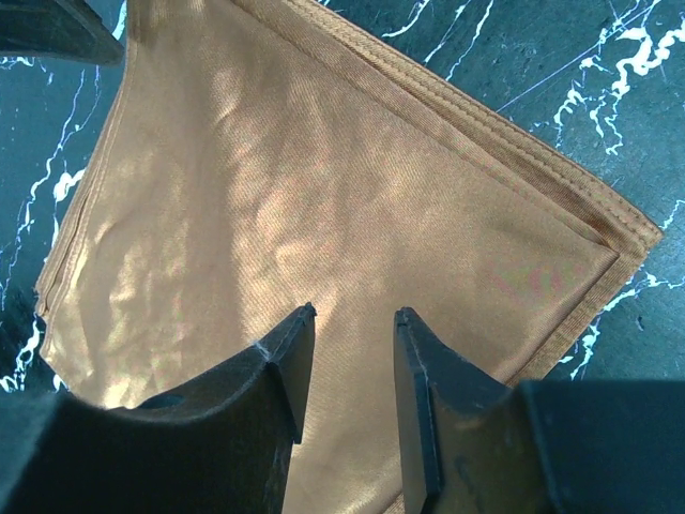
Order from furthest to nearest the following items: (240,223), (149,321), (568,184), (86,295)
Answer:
1. (86,295)
2. (149,321)
3. (240,223)
4. (568,184)

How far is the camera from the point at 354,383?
19.6cm

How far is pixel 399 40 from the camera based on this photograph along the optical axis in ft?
0.587

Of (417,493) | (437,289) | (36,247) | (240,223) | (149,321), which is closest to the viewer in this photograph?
(417,493)

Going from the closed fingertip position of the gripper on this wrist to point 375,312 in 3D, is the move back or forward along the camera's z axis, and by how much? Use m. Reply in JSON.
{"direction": "forward", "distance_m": 0.039}

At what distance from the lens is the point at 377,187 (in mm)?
184

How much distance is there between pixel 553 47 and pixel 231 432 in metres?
0.154

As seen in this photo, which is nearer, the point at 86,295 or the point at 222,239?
the point at 222,239

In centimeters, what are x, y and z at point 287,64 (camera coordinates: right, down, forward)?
(-2.4, -8.3, 20.3)

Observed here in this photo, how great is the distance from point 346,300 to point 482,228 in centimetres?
6.4

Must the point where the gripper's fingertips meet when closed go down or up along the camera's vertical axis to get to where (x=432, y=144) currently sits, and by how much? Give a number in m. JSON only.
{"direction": "up", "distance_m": 0.061}

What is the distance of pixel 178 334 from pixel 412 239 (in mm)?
141

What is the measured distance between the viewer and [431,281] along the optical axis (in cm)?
17.5

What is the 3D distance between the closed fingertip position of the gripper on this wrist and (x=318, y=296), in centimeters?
5.4

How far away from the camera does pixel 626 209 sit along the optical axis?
0.470 ft

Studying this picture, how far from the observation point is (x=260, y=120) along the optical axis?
0.694ft

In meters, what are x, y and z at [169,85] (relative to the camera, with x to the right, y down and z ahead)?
(-0.086, -0.086, 0.237)

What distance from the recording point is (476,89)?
0.542 ft

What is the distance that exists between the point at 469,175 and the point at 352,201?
49mm

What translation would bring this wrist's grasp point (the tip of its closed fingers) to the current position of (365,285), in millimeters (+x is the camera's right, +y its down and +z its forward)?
(7, -8, 41)

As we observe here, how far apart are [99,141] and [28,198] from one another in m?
0.082

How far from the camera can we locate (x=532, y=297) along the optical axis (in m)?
0.158

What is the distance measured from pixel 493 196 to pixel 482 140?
0.83 inches

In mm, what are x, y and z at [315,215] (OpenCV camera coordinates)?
(-11, -18, 200)

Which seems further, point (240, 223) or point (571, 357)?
point (240, 223)

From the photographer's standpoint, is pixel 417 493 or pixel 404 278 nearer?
pixel 417 493

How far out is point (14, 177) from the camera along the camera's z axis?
12.36 inches
